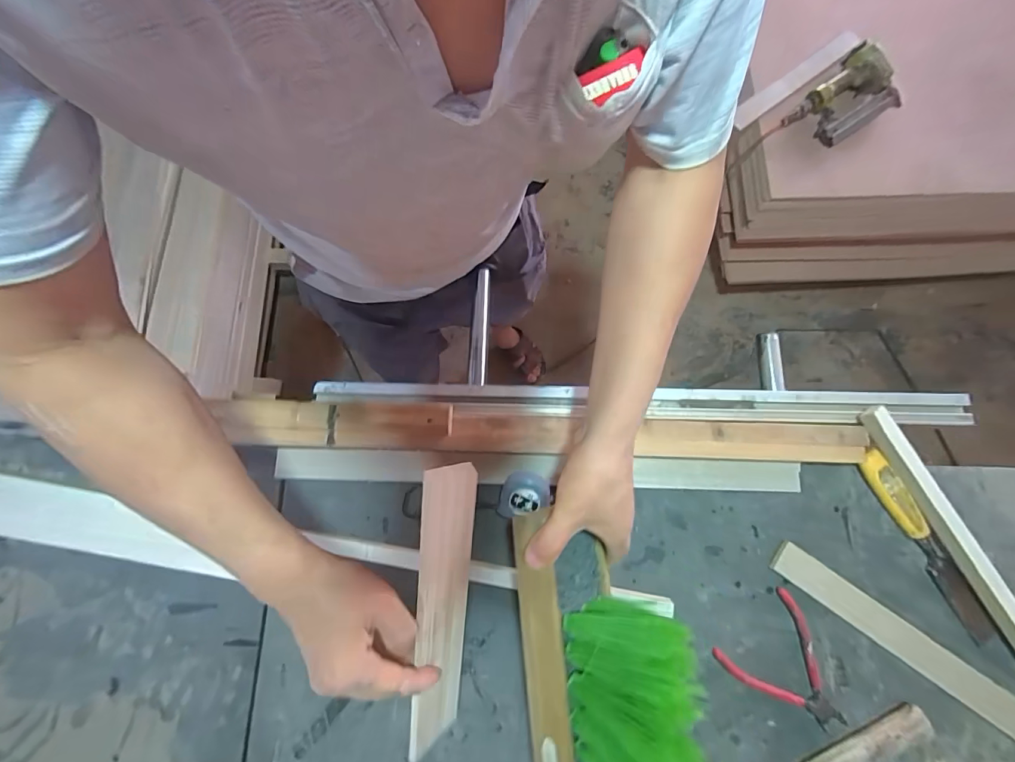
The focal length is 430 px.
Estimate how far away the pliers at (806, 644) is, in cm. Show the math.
Edge pixels: (776, 587), (846, 724)
True size across the view ≈ 17.8 cm
Size in pixels = sqrt((846 - 776)^2 + (724 - 587)^2) = 154 px
Depth = focal length * true size / size in pixels = 430 * 17.8 / 154 = 49.7 cm
